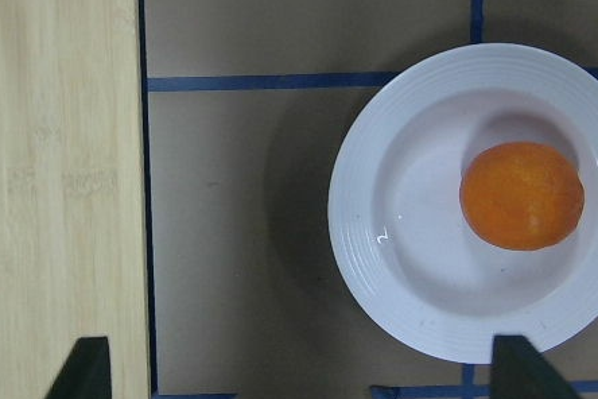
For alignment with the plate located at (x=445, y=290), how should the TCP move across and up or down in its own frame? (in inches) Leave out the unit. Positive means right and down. [5.2, 3.6]
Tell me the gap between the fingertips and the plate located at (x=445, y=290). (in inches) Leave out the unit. 12.8
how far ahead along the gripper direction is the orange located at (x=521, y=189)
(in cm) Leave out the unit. 23.0
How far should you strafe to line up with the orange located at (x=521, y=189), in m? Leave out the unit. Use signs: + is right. 0.160
